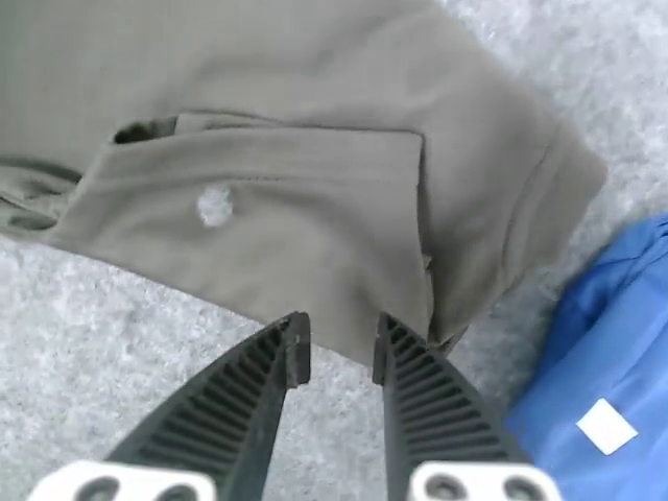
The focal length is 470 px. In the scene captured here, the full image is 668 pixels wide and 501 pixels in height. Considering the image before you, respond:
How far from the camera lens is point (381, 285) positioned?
0.19 meters

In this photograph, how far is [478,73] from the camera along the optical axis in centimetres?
18.0

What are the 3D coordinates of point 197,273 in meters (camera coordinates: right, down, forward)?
(-0.050, 0.010, 0.179)

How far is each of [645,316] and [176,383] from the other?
175 mm

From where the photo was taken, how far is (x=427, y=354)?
4.44 inches

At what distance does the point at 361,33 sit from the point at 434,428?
14.1 cm

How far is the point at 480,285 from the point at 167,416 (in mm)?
133

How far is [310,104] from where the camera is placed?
176 millimetres

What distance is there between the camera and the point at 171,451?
8.2 cm

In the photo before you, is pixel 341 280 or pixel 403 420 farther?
pixel 341 280

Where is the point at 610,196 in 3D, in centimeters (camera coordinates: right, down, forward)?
(11.9, -2.1, 20.1)

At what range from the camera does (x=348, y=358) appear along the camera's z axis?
18.9 centimetres

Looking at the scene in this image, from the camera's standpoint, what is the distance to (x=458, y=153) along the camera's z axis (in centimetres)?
18.2

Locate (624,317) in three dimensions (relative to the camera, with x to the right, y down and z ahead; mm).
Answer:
(106, 26, 170)

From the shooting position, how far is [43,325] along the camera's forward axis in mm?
176

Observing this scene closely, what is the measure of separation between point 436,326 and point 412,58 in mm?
104

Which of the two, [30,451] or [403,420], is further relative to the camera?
[30,451]

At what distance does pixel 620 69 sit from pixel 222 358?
0.19m

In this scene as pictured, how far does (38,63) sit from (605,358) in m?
0.23

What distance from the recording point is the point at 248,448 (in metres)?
0.09
